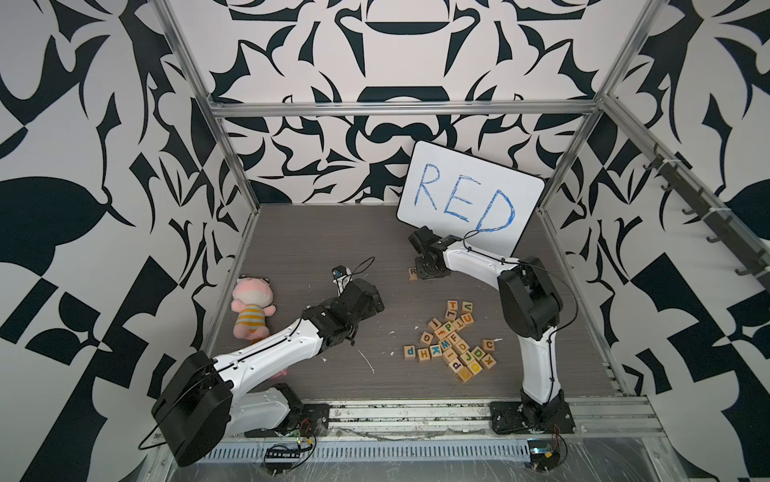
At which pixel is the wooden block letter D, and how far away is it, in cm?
(477, 352), 83.6 cm
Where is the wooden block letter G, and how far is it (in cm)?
(426, 339), 85.9 cm
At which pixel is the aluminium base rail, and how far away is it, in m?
(349, 421), 0.767 m
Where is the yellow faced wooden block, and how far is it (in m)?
(464, 373), 0.804 m
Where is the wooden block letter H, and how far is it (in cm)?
(423, 353), 83.5 cm
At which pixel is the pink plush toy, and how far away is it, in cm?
(253, 297), 89.3 cm
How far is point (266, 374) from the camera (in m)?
0.49
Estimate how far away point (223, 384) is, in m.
0.42
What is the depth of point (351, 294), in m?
0.63
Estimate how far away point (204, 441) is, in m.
0.42
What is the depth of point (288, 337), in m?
0.53
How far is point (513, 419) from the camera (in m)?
0.75
